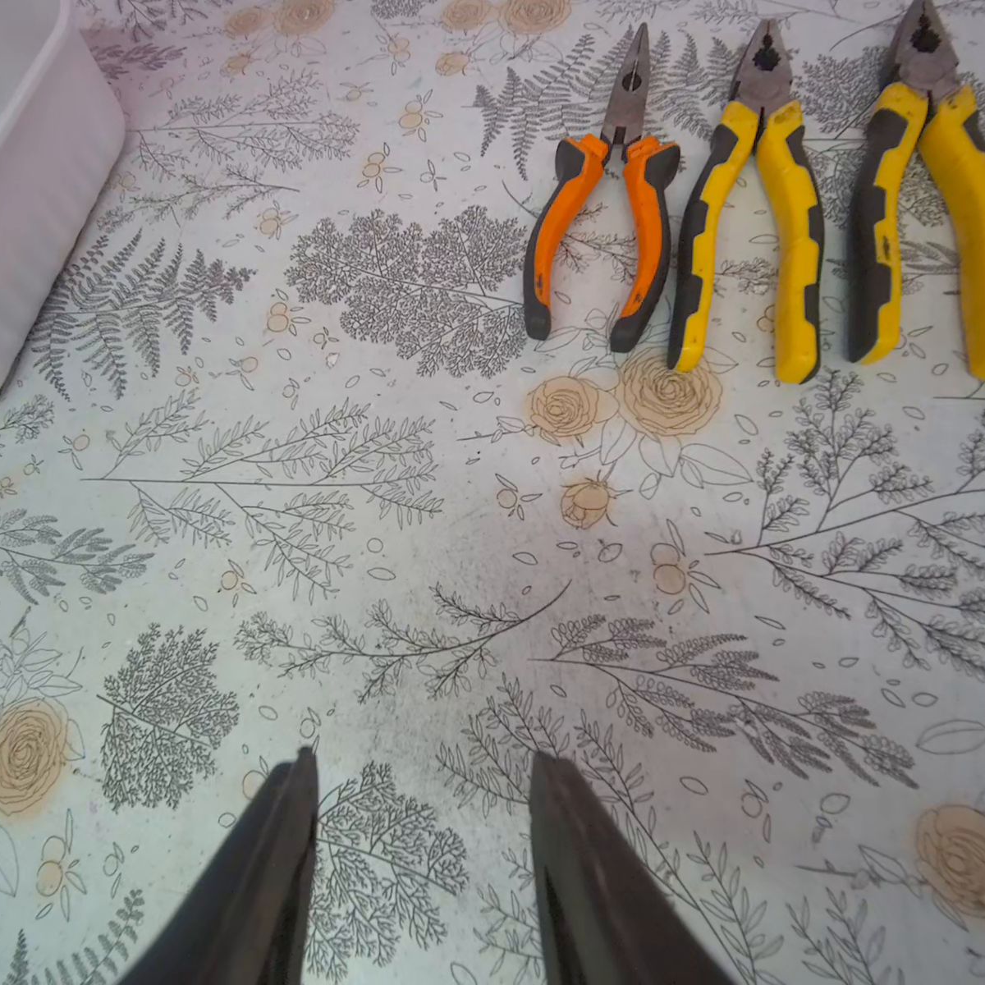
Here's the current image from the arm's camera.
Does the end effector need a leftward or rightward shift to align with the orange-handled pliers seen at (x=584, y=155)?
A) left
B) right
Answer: B
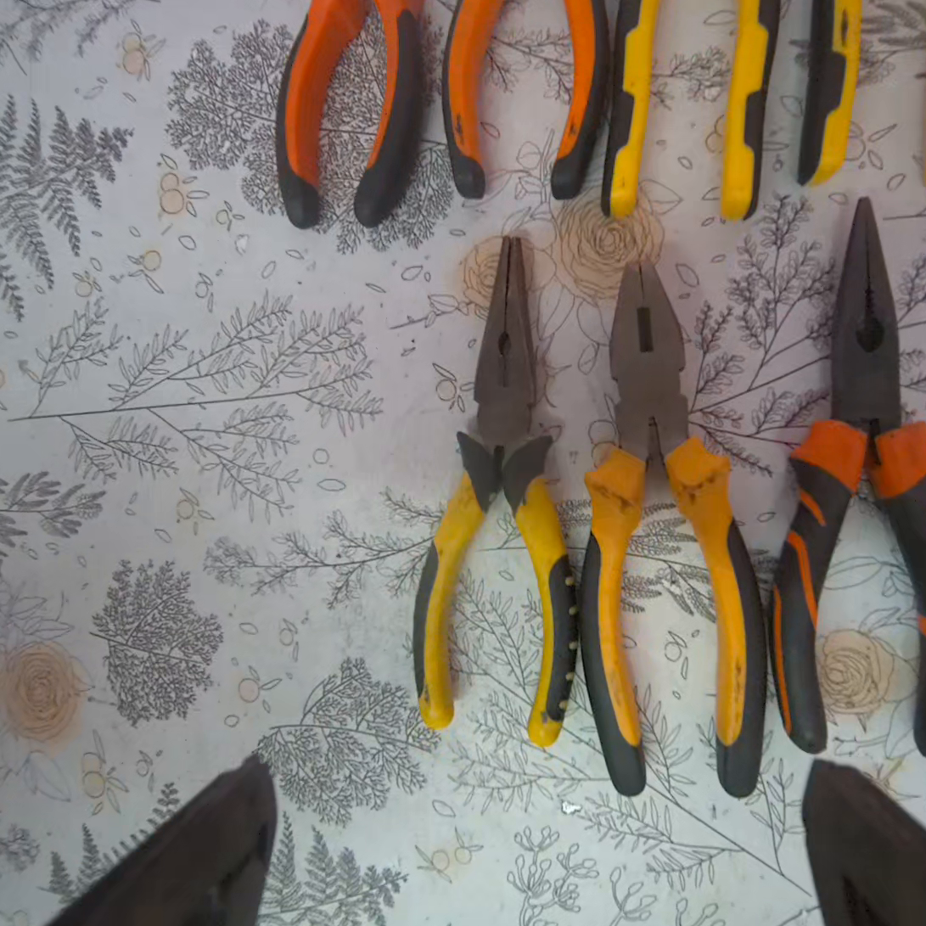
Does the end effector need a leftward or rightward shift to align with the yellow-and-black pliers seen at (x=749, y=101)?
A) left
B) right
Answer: B
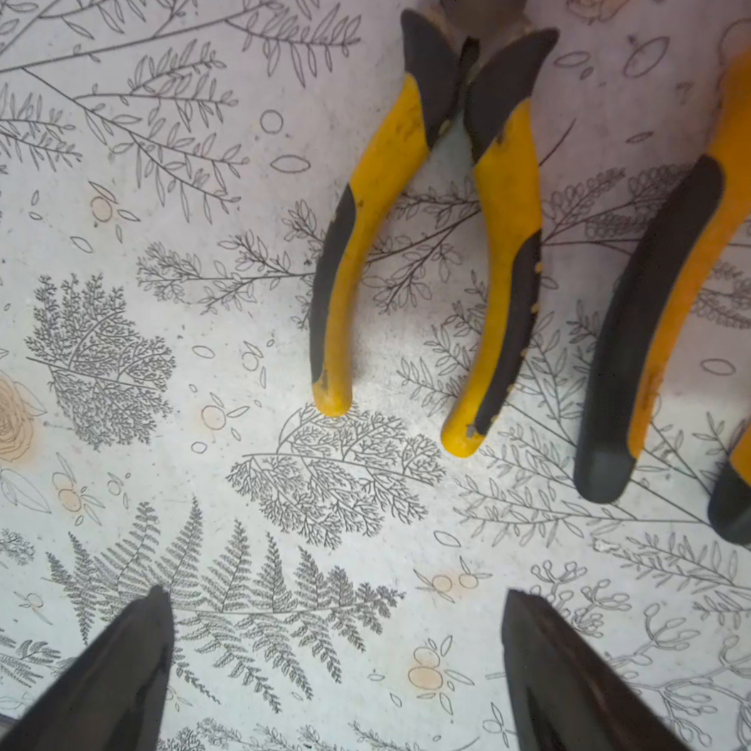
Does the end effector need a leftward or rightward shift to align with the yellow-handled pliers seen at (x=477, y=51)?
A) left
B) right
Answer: B
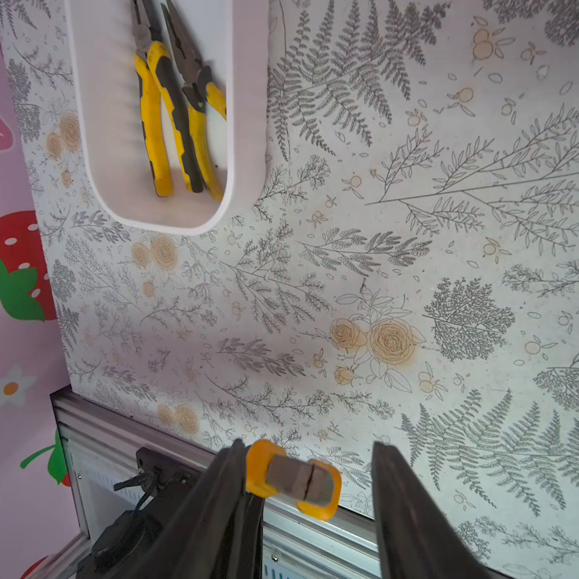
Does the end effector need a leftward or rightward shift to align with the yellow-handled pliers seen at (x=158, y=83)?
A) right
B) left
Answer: B
